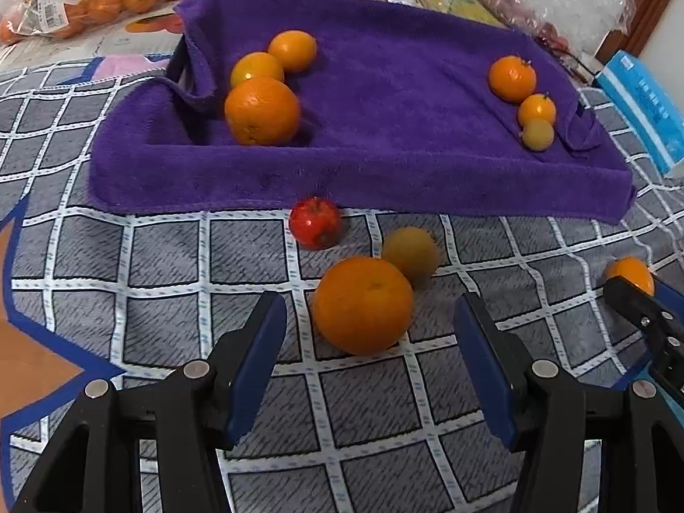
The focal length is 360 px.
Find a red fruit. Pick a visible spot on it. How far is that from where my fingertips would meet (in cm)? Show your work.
Where the fingertips would meet: pixel (369, 301), depth ~ 13.1 cm
Red fruit: pixel (313, 219), depth ~ 15.9 cm
Ahead = object depth - fingertip depth = 15.9 - 13.1 = 2.8 cm
Right of the fingertips ~ -2.5 cm
Down from the fingertips ~ -2.9 cm
Total distance = sqrt(ahead**2 + right**2 + down**2) = sqrt(2.8**2 + (-2.5)**2 + (-2.9)**2) = 4.7 cm
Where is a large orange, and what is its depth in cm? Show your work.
Position in the image: (362, 303)
Opposite edges: (319, 283), (408, 327)
Span in pixels = sqrt((408 - 319)**2 + (327 - 283)**2) = 99 px
Physical span ~ 3.9 cm
Distance from the camera = focal length * physical span / span in pixels = 360 * 3.9 / 99 = 14.2 cm
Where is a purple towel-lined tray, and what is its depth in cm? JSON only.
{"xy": [404, 124], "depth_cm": 23.7}
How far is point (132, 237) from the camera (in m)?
0.148
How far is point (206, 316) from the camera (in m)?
0.134
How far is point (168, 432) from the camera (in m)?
0.051
